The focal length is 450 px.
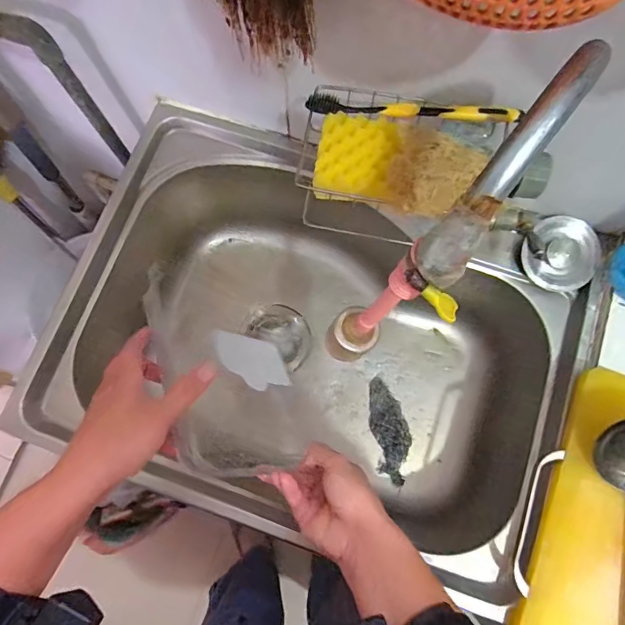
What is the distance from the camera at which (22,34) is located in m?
0.454

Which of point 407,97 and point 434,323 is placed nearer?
point 407,97

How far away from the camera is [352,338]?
38.7 centimetres

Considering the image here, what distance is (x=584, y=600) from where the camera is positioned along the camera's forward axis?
439mm

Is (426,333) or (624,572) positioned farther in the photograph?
(426,333)

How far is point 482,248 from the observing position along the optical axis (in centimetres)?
54.4

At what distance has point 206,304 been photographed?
28.32 inches

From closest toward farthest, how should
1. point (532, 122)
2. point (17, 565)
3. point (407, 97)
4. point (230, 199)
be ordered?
1. point (532, 122)
2. point (17, 565)
3. point (407, 97)
4. point (230, 199)

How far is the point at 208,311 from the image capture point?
72.2cm

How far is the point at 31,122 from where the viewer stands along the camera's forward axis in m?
0.830

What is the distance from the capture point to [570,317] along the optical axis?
1.697ft

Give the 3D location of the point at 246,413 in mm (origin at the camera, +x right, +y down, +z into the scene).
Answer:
(-105, 159, 709)

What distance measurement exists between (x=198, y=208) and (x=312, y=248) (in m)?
0.183

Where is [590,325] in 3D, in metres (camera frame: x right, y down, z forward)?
(0.310, 0.014, 0.501)

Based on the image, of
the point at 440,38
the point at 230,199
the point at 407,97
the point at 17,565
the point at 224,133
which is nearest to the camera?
the point at 17,565

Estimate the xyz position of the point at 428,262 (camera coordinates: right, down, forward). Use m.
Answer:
(0.065, -0.028, 0.252)

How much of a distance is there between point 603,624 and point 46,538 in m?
0.482

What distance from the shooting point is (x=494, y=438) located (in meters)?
0.569

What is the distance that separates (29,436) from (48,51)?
1.374 feet

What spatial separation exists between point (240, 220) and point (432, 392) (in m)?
0.390

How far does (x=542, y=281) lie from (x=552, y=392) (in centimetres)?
12.8

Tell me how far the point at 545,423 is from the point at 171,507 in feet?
2.684

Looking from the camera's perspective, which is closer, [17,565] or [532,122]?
[532,122]
